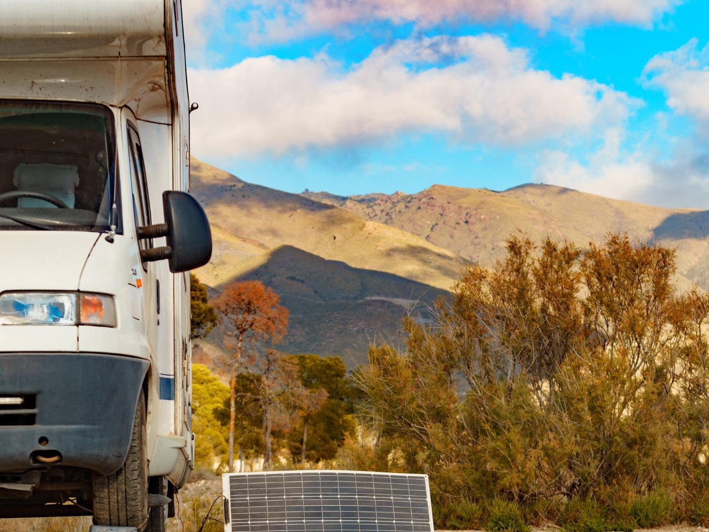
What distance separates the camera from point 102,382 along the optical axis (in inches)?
193

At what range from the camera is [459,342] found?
17790 millimetres

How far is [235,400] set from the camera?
1880 inches

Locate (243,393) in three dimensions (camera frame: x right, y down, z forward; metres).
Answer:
(-4.91, 5.65, 44.82)

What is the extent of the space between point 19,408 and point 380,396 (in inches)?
484

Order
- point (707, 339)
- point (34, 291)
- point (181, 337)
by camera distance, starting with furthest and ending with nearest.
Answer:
point (707, 339), point (181, 337), point (34, 291)

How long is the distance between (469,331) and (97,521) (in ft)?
42.4

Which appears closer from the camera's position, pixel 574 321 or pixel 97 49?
pixel 97 49

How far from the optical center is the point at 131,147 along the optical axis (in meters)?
6.09

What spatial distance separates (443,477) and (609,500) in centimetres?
251

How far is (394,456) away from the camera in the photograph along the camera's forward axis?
16599 mm

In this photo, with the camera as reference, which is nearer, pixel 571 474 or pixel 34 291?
pixel 34 291

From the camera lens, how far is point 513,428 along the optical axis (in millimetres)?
14851

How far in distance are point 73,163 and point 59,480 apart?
1.73 metres

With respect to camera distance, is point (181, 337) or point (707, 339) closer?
point (181, 337)

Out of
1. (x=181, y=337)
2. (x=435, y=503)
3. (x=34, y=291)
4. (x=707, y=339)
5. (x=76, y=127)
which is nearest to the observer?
(x=34, y=291)

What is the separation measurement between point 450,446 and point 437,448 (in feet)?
0.72

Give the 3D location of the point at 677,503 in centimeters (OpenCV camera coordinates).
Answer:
(460, 339, 1408)

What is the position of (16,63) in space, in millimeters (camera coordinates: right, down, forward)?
(-1972, -1185, 5961)

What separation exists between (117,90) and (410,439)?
11.4 meters

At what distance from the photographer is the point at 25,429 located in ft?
15.7

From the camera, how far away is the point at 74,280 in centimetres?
486

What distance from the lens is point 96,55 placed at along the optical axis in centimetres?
592
